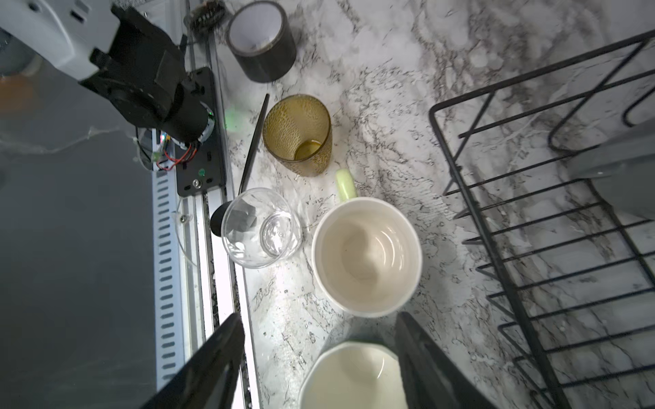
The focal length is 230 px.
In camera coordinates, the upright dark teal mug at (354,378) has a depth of 238 mm.
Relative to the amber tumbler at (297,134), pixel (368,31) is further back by 54 mm.
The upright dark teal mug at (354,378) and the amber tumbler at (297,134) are 270 mm apart.
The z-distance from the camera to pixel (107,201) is 355 mm.
